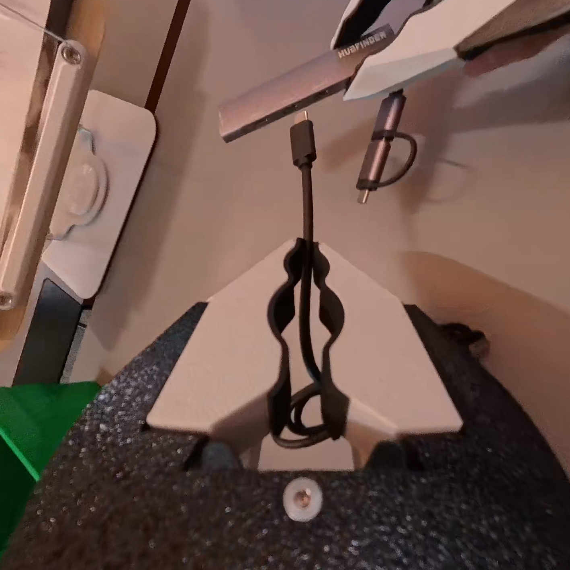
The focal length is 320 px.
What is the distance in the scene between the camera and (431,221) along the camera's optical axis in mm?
207

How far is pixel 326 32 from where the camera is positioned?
253 mm

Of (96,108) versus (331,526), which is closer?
(331,526)

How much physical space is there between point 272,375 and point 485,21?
0.142 m

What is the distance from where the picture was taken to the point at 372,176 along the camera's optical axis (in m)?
0.168

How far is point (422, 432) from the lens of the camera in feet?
0.205

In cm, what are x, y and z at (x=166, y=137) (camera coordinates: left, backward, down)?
(12.2, -34.3, -15.6)

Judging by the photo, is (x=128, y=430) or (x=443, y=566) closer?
(x=443, y=566)

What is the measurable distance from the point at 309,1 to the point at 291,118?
0.323 ft

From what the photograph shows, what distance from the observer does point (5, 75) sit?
23.7 cm

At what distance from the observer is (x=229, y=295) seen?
10.1 cm

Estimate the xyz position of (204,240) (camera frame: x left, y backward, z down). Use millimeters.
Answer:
(74, -308, -44)

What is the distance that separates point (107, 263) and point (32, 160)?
13.8 cm

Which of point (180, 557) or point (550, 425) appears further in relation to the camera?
point (550, 425)

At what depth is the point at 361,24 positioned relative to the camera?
0.156 meters

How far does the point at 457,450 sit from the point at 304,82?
0.180 m

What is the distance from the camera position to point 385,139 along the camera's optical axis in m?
0.166
